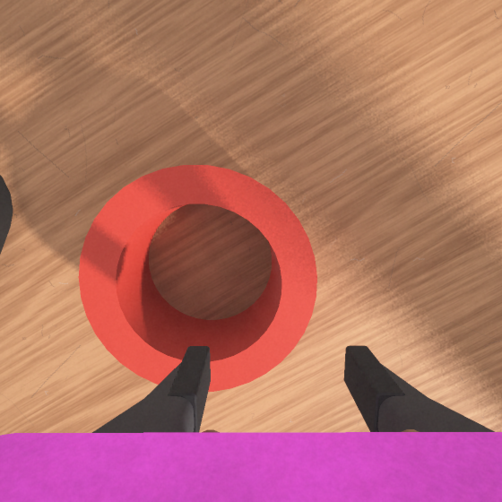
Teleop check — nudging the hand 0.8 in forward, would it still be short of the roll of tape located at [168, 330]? Yes.
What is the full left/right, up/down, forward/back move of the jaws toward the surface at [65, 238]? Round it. Left: 5 in, up: 2 in, forward: 3 in.
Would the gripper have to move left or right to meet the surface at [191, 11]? Left.
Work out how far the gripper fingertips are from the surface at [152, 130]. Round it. 6 in.
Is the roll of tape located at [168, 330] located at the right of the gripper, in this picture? No.
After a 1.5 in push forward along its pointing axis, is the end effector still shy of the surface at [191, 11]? Yes.
